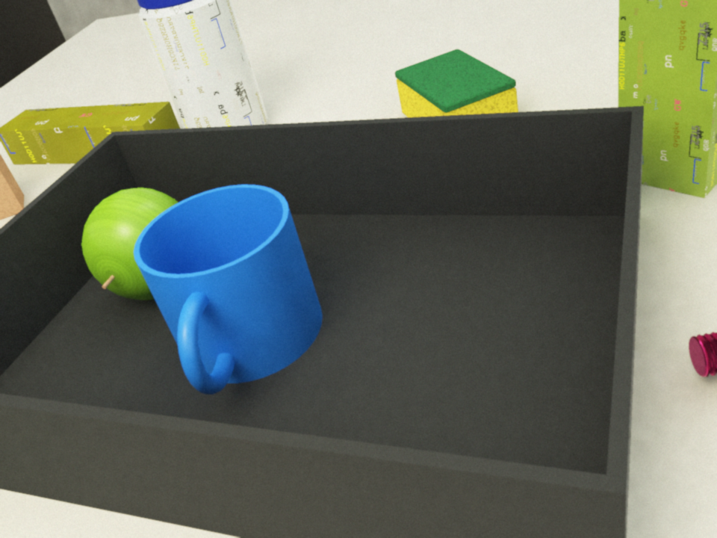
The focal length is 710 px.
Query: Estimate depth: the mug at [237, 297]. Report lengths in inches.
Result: 14.3 in
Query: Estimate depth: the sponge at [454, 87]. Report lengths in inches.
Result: 22.0 in
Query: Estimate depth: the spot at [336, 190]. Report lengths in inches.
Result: 19.8 in
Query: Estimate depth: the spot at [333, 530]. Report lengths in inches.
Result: 11.4 in
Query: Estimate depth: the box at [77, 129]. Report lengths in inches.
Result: 26.4 in
